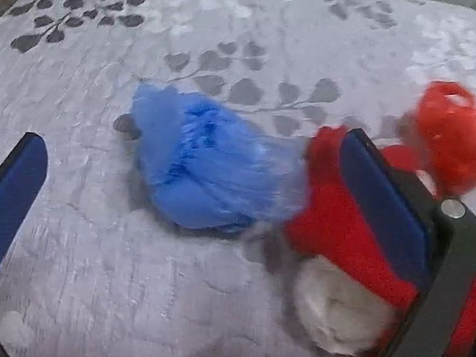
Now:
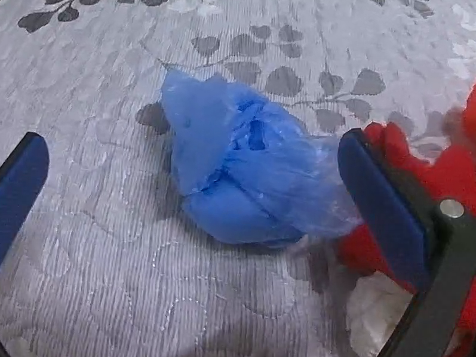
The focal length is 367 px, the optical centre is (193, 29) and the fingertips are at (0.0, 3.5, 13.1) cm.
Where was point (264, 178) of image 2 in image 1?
[215, 172]
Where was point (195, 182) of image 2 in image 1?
[157, 175]
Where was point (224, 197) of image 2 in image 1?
[183, 188]
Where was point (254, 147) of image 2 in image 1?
[208, 146]
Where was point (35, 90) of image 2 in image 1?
[27, 103]
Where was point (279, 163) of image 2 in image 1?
[227, 158]
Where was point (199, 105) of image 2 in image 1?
[161, 112]
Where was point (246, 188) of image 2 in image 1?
[201, 180]
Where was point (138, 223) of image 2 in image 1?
[115, 213]
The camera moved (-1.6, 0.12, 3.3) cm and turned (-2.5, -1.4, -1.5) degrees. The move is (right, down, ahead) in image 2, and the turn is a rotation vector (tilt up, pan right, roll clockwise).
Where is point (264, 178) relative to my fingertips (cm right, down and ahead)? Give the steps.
In image 1: (215, 172)
Lens distortion: too large to triangulate
Estimated depth ~ 13.8 cm
Right of the camera ~ 2.9 cm
Down from the camera ~ 6.1 cm
Offset = (right, down, depth) - fingertips = (2.9, 6.1, 13.8) - (0.0, 3.5, 13.1) = (2.9, 2.6, 0.7) cm
Between the fingers? no
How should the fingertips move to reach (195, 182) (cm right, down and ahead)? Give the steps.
In image 1: (157, 175)
Lens distortion: too large to triangulate
Estimated depth ~ 14.4 cm
Right of the camera ~ 0.1 cm
Down from the camera ~ 6.4 cm
Offset = (right, down, depth) - fingertips = (0.1, 6.4, 14.4) - (0.0, 3.5, 13.1) = (0.1, 2.9, 1.3) cm
Between the fingers? no
